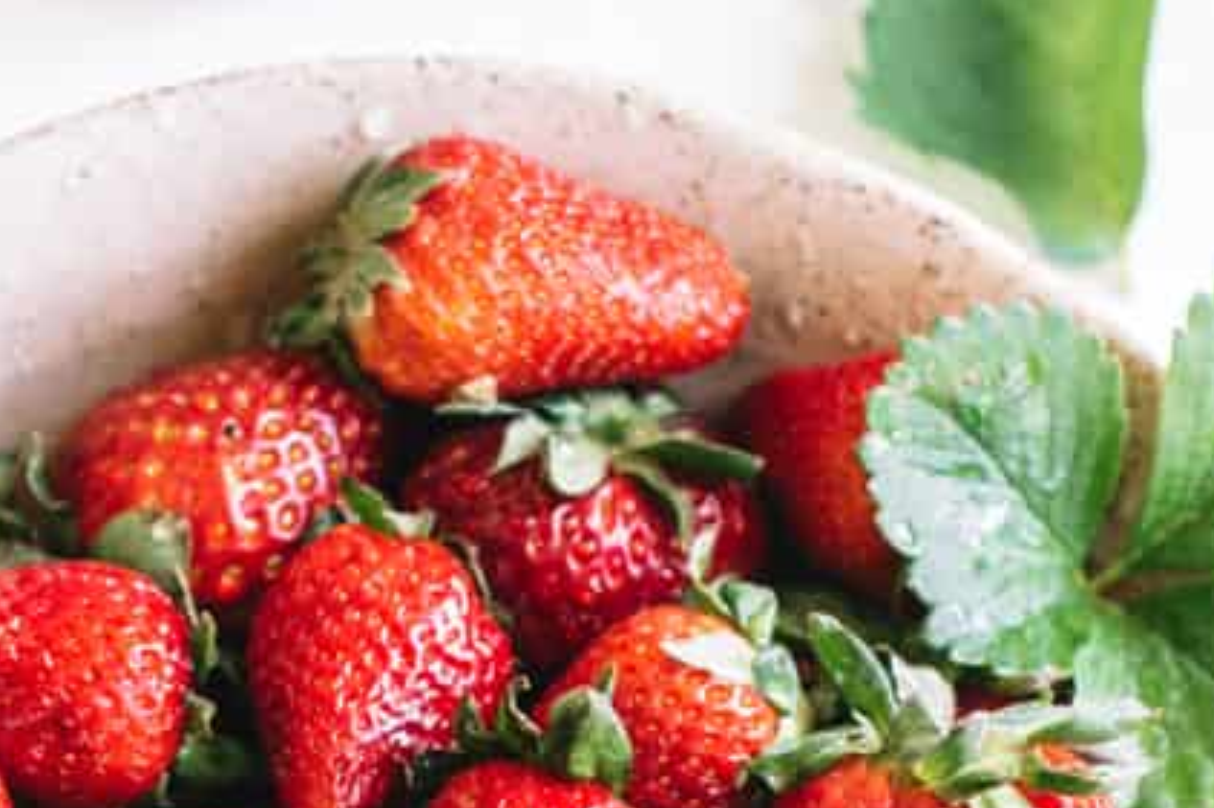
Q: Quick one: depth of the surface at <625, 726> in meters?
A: 0.710 m
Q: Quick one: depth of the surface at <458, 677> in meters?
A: 0.713 m
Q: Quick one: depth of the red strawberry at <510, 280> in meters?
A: 0.722 m
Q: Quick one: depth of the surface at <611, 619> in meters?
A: 0.733 m
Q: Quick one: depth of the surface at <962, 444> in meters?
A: 0.717 m
